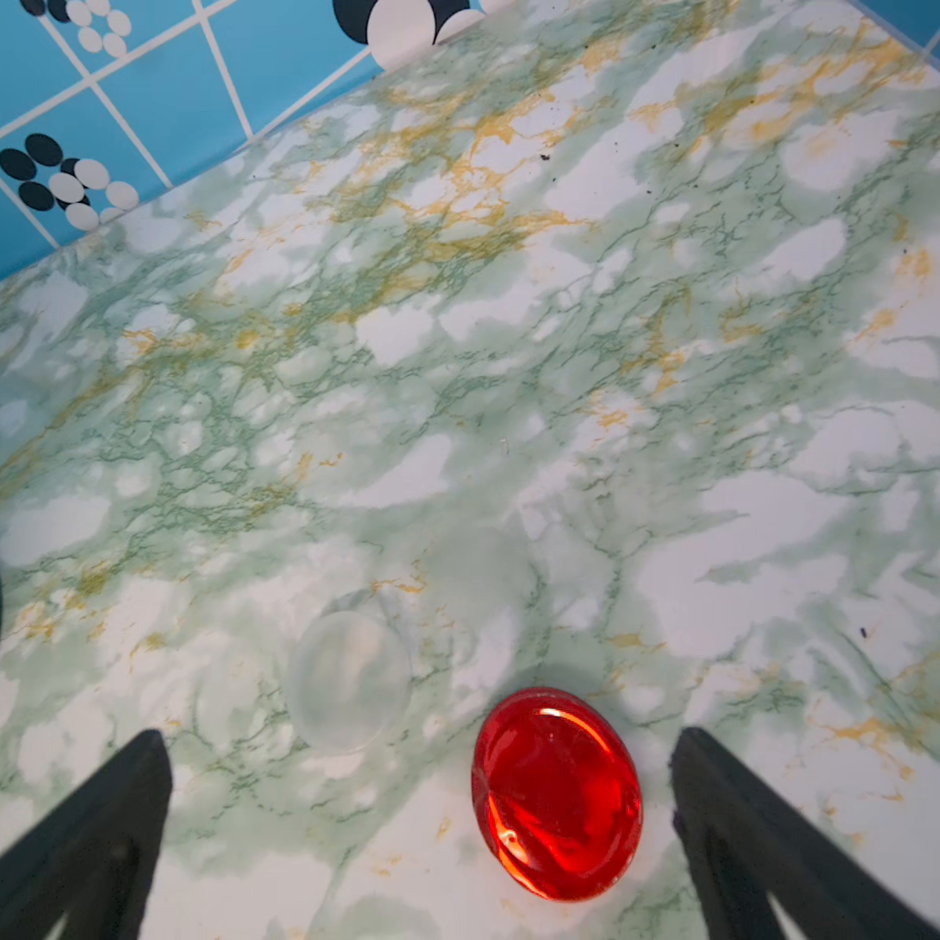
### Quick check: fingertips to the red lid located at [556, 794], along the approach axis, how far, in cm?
Projected onto the approach axis, the distance from the fingertips to the red lid located at [556, 794] comes to 6 centimetres.

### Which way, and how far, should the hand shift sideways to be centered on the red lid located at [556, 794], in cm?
The sideways correction needed to align the end effector with the red lid located at [556, 794] is 5 centimetres to the right.

